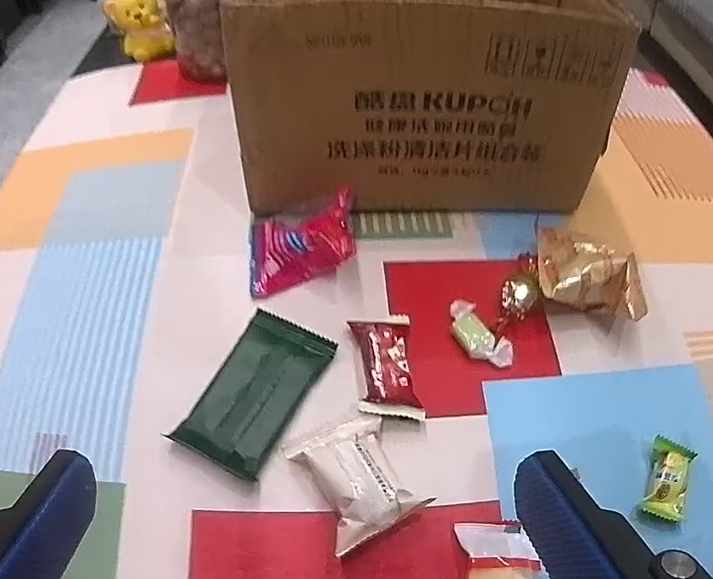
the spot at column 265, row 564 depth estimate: 0.216 m
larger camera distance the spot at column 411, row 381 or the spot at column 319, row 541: The spot at column 411, row 381
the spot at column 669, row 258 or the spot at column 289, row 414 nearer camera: The spot at column 289, row 414
